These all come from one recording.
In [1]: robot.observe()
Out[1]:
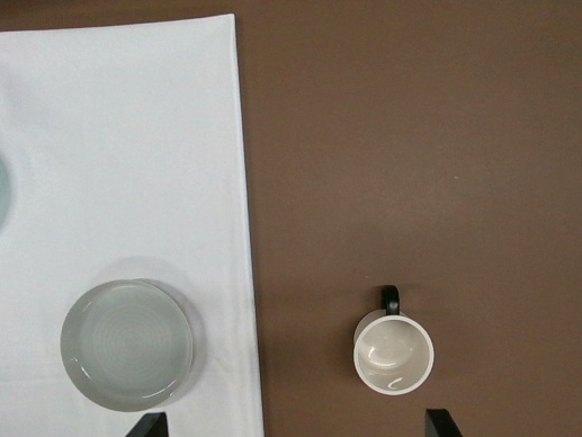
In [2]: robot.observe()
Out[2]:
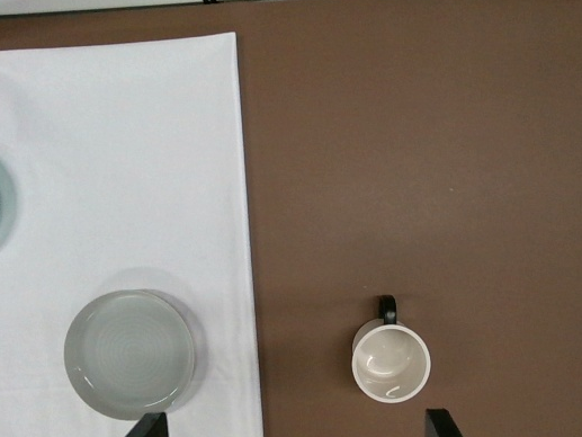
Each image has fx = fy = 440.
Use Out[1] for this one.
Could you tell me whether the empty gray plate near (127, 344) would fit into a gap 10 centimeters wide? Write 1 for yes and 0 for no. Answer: 0
